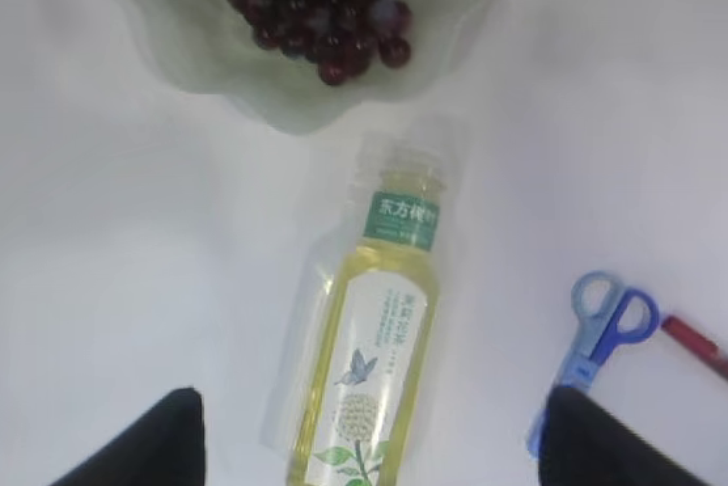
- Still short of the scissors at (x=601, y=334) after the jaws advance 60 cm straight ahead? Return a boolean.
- False
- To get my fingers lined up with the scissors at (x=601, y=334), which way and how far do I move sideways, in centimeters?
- 14.4 cm right.
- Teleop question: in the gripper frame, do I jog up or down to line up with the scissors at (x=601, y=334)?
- Down.
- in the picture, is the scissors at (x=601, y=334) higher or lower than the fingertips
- Higher.
